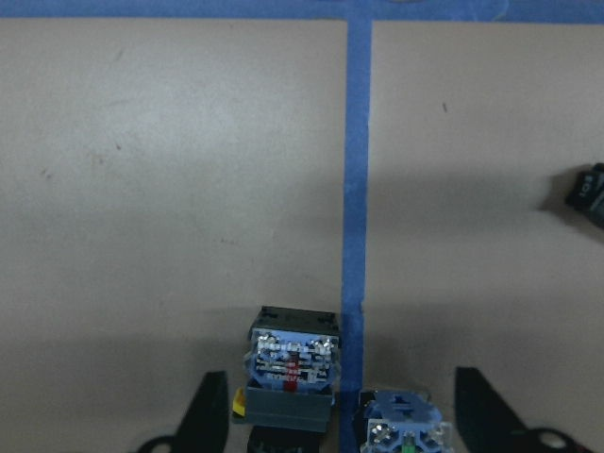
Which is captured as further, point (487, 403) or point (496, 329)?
point (496, 329)

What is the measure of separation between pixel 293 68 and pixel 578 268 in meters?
0.149

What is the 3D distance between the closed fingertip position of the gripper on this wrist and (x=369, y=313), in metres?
0.041

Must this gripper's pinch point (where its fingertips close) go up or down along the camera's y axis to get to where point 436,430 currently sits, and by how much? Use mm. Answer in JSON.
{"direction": "down", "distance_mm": 22}

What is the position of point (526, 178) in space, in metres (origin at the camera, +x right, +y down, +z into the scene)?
(0.094, -0.021, 0.185)

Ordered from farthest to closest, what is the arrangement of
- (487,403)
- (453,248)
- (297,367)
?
(453,248), (297,367), (487,403)

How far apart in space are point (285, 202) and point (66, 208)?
3.67 inches

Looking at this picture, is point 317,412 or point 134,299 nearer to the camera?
point 317,412

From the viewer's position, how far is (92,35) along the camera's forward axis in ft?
0.582

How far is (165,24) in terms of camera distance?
17.7 centimetres

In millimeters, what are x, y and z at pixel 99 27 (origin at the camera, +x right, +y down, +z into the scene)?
(-83, -81, 177)

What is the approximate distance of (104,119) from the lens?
182 mm

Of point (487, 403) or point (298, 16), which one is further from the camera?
point (298, 16)

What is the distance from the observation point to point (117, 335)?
0.633ft

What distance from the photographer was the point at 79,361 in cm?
19.4

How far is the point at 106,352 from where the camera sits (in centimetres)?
19.4

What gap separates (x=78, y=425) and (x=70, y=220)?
9.4 centimetres

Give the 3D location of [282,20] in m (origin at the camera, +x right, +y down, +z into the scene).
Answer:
(-0.009, -0.084, 0.177)

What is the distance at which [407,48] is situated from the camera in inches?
7.03

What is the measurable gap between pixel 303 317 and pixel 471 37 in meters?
0.133

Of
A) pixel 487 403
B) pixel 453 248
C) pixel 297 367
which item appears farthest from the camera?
pixel 453 248

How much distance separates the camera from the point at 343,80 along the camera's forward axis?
180mm

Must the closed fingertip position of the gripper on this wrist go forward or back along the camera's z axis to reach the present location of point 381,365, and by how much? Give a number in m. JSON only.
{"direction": "forward", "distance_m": 0.035}

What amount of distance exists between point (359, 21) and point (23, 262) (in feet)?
0.574

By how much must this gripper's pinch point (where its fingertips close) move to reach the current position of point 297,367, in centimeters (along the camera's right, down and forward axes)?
(-1.5, -0.5, 0.3)

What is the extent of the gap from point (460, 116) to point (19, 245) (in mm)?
195

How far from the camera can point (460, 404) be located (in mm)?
145
